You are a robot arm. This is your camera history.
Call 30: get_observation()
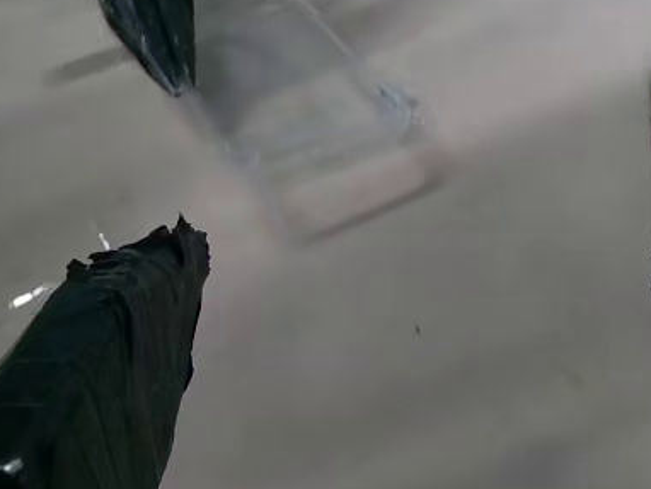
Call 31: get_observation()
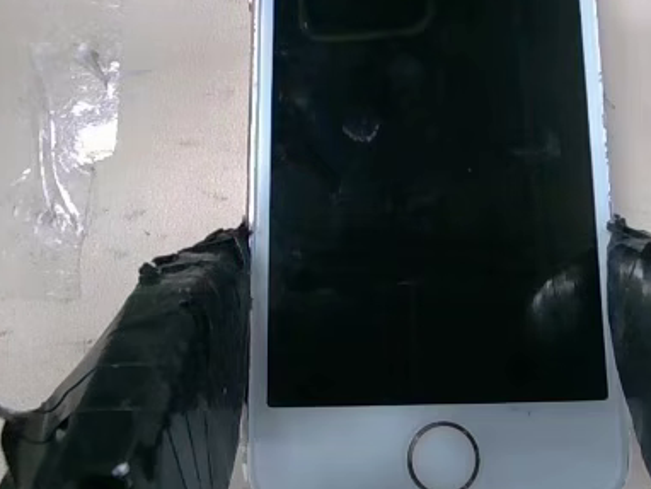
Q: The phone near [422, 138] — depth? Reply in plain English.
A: It's about 0.101 m away.
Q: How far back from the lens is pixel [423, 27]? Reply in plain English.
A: Close to 0.103 m.
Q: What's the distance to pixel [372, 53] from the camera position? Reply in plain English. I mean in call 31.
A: Its depth is about 0.103 m.
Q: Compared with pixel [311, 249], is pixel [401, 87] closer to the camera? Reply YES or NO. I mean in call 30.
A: NO
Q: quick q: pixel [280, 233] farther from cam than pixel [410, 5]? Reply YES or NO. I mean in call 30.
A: NO
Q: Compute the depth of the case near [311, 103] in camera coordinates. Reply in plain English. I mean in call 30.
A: I'd say 0.252 m.
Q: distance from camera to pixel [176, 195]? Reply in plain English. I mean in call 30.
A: About 0.235 m from the camera.
